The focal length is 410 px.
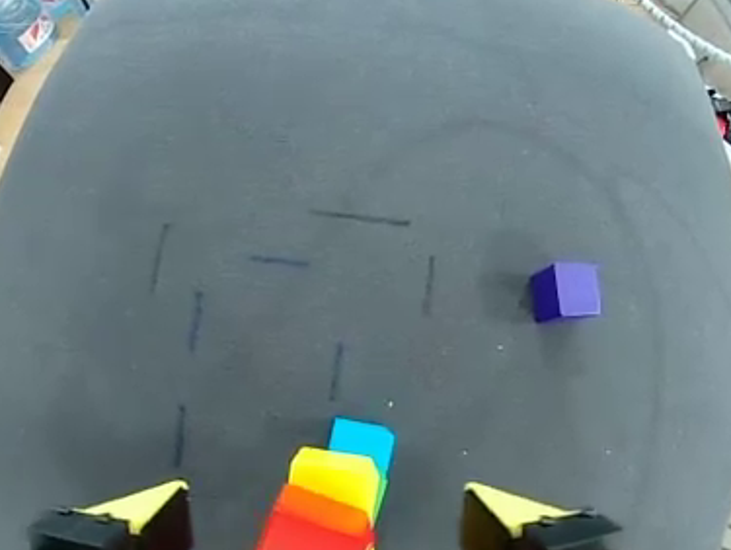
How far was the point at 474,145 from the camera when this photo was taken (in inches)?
10.49

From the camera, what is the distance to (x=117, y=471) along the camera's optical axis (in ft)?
0.63

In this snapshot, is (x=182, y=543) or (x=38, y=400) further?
(x=38, y=400)

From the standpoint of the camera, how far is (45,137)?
0.25 metres

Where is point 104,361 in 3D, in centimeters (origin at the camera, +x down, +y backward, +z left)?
(4.8, -20.9, 15.8)

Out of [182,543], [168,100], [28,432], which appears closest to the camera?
[182,543]

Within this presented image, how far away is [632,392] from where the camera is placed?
0.761ft

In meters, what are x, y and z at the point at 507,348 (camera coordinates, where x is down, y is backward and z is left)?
(0.041, -0.232, -0.085)

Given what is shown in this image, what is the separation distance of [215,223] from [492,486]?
9.01 inches

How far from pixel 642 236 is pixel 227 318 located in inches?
11.83

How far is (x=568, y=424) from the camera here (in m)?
0.22

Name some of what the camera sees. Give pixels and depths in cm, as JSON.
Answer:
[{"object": "purple cube", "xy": [566, 287], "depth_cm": 21.2}]

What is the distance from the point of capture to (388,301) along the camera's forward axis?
9.16 inches

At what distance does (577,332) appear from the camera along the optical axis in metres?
0.24

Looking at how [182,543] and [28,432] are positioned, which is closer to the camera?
[182,543]

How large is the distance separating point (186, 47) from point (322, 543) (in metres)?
0.34

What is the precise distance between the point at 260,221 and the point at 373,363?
107 mm

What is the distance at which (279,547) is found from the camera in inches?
3.63
